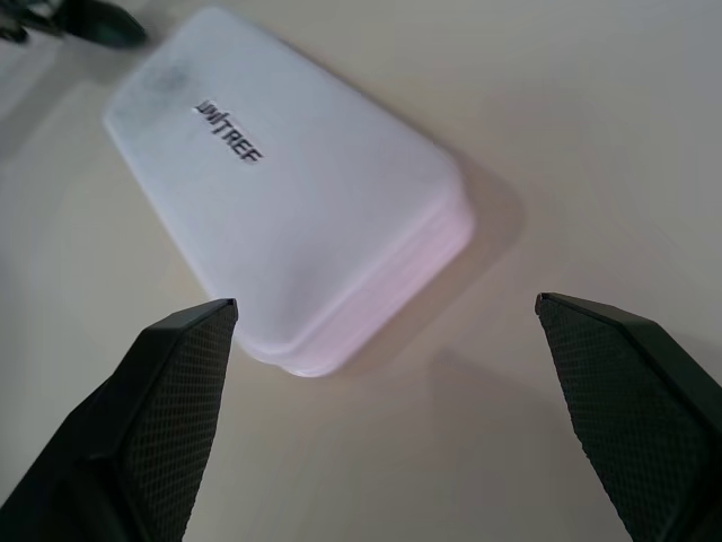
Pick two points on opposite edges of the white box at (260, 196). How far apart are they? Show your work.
Real size ~ 7.8 cm
Opposite edges: (190, 264), (363, 97)
Size in the image = sqrt((363 - 190)**2 + (264 - 97)**2) = 240 px
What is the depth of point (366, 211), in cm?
12.3
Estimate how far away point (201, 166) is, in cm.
16.3
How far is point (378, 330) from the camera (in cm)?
14.6
